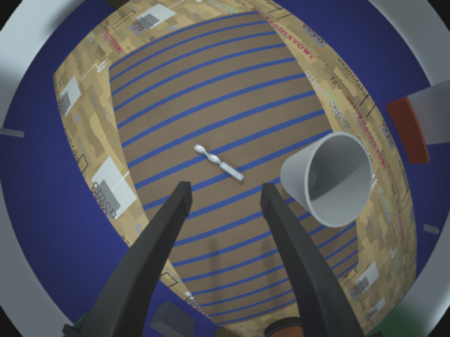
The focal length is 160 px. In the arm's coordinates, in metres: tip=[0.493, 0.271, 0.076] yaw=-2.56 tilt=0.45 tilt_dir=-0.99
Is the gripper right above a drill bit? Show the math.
Drill bit: at (222, 164)
Going straight down, the gripper lands at: (226, 183)
Gap right in the image ≈ -0.006 m
Gap up in the image ≈ 0.024 m
Image right, in the arm's axes = (cos(yaw), sin(yaw)) = (cos(-2.56), sin(-2.56)) = (-0.836, -0.549)
Image up, in the arm's axes = (-sin(yaw), cos(yaw)) = (0.549, -0.836)
Move = gap right × image right + gap up × image up = -0.006 × (-0.836, -0.549) + 0.024 × (0.549, -0.836) = (0.018, -0.017) m
New position = tip + move = (0.493, 0.271) + (0.018, -0.017) = (0.511, 0.254) m
Length of the move = √(0.018² + (-0.017)²) = 0.025 m
Lined up (within 0.02 m)? 0.025 ≥ 0.02, so no
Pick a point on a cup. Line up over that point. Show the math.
Cup: at (330, 178)
Going straight down, the gripper lands at: (226, 183)
Gap right in the image ≈ 0.134 m
Gap up in the image ≈ 0.010 m
Image right, in the arm's axes = (cos(yaw), sin(yaw)) = (cos(-2.56), sin(-2.56)) = (-0.836, -0.549)
Image up, in the arm's axes = (-sin(yaw), cos(yaw)) = (0.549, -0.836)
Move = gap right × image right + gap up × image up = 0.134 × (-0.836, -0.549) + 0.010 × (0.549, -0.836) = (-0.107, -0.082) m
New position = tip + move = (0.493, 0.271) + (-0.107, -0.082) = (0.386, 0.189) m
Length of the move = √((-0.107)² + (-0.082)²) = 0.135 m
Lined up before the move (within 0.02 m)? 0.135 ≥ 0.02, so no
